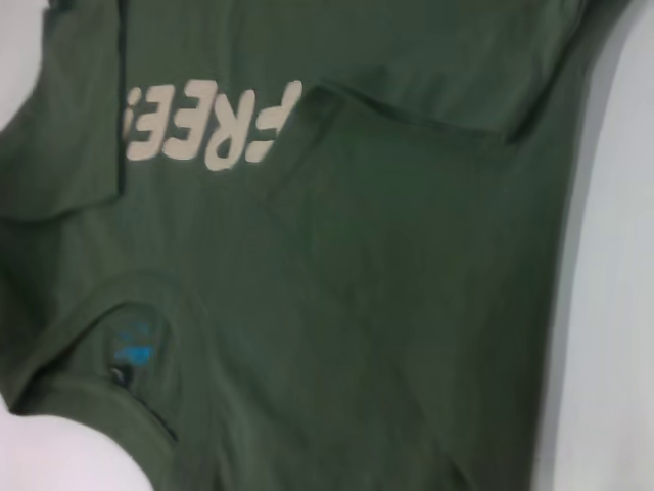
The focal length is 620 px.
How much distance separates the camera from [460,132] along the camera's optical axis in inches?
10.58

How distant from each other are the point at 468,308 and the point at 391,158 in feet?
0.275

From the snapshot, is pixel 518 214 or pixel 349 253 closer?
pixel 518 214

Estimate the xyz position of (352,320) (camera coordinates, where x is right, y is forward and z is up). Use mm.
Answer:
(9, 284, -33)

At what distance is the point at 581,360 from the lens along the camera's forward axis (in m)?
0.223

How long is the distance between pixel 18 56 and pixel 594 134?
1.783 feet

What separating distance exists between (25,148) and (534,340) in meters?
0.445

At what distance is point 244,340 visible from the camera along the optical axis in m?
0.320

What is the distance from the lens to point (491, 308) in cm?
24.5

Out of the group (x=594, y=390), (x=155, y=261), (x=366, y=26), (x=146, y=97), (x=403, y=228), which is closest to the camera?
(x=594, y=390)

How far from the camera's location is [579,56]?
0.816ft

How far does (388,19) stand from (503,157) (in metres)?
0.108

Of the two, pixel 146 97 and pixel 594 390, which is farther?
pixel 146 97

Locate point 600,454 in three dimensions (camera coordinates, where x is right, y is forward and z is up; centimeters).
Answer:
(9.1, 21.3, -7.0)

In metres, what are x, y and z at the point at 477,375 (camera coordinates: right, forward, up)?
(0.056, 0.241, -0.050)

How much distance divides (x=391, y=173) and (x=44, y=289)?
28.6 cm

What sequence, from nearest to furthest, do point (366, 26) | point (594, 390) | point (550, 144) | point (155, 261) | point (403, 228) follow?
point (594, 390) → point (550, 144) → point (403, 228) → point (366, 26) → point (155, 261)

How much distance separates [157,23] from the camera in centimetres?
45.1

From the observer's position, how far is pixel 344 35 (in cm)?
33.4

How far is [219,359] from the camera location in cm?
32.8

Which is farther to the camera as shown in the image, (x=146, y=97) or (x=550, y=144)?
(x=146, y=97)

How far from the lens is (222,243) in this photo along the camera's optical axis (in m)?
0.351

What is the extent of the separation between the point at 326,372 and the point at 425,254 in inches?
2.81
